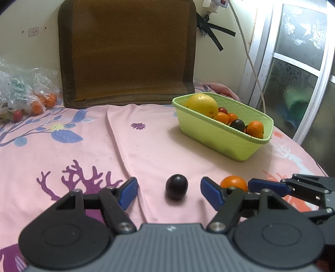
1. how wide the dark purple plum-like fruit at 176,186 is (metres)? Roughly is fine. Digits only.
0.02
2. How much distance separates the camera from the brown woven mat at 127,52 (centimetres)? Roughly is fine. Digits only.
34
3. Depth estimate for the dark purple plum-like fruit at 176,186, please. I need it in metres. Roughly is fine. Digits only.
0.15
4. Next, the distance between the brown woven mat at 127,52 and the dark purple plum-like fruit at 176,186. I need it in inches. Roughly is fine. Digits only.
14
